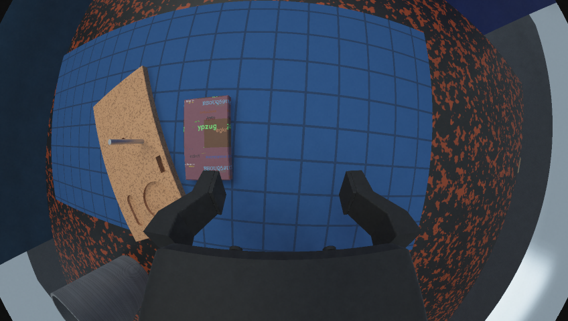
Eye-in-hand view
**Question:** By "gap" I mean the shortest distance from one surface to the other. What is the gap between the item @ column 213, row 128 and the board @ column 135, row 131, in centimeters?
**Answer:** 1.1 cm.

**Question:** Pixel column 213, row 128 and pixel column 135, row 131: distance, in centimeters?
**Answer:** 8.2 cm.

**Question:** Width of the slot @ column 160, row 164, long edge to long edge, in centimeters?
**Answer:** 0.6 cm.

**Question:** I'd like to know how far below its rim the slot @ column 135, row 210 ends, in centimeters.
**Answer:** 0.3 cm.

